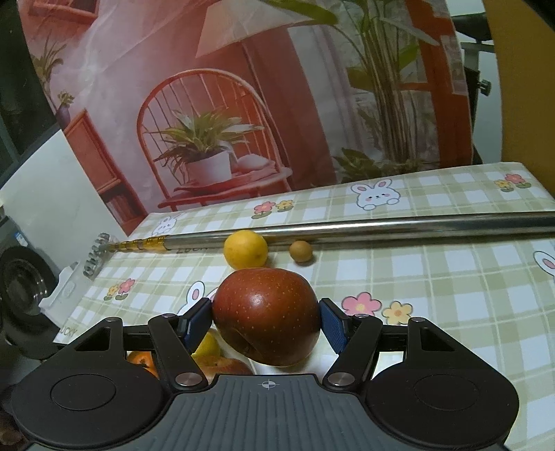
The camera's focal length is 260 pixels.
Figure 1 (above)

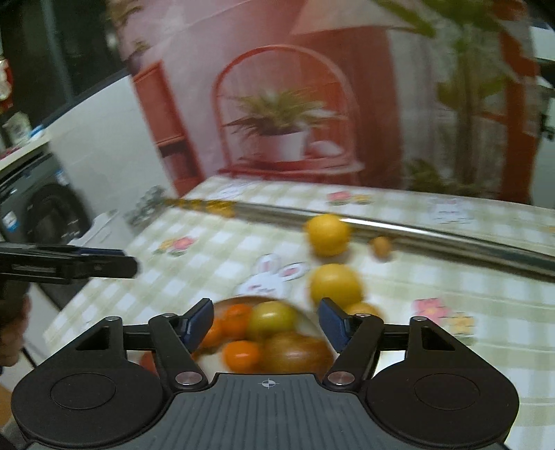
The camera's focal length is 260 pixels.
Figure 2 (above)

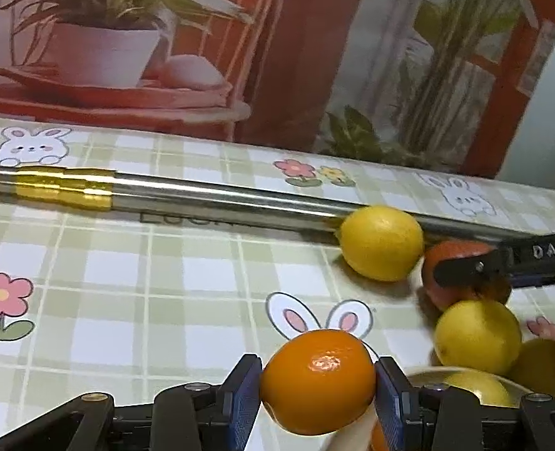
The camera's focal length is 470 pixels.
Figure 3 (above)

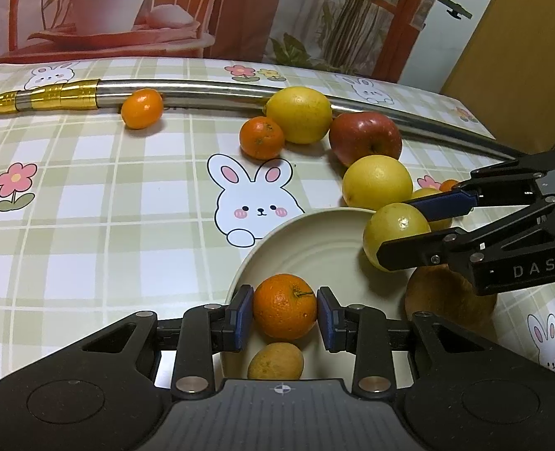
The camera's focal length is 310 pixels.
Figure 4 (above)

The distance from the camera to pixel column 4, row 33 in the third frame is 19.1 in.
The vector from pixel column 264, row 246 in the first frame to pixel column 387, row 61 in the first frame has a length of 18.7 in.
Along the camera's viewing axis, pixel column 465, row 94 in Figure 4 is 22.3 in out.
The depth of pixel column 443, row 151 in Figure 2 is 19.0 in.
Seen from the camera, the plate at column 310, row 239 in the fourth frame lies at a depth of 8.1 in.
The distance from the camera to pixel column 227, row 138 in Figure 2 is 29.3 in.
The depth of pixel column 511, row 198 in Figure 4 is 6.4 in.
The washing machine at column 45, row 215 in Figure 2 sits 41.8 in from the camera.
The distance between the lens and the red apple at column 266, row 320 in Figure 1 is 4.3 in.
